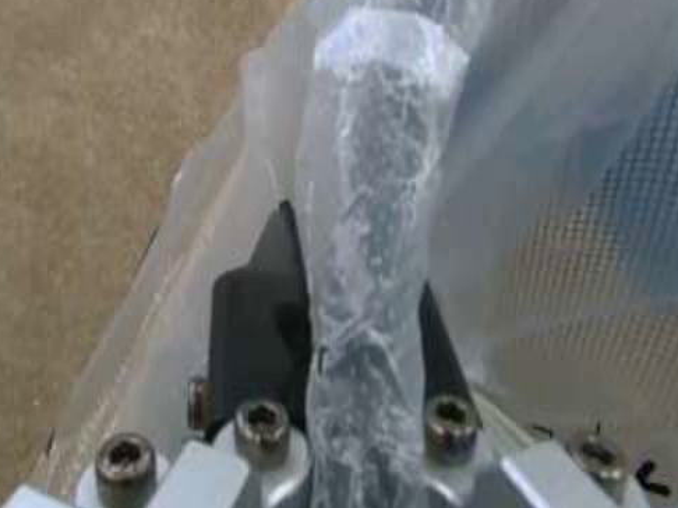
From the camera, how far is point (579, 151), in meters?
0.192 m
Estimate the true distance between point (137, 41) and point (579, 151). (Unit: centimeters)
45.3 cm
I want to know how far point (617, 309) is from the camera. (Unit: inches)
8.8 in
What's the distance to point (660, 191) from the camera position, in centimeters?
20.2 cm
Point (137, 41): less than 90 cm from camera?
Yes
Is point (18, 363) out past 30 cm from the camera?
Yes
